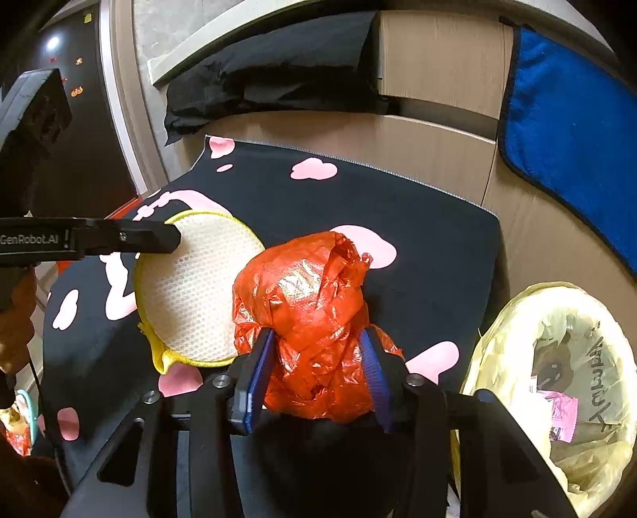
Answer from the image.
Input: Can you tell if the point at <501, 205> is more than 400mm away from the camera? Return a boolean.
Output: false
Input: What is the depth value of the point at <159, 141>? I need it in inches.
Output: about 25.5in
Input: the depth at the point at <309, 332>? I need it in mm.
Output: about 110mm
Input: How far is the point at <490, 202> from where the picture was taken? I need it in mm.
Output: about 244mm
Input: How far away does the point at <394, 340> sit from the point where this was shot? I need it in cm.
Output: about 15.9cm
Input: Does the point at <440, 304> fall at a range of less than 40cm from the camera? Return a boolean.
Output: true
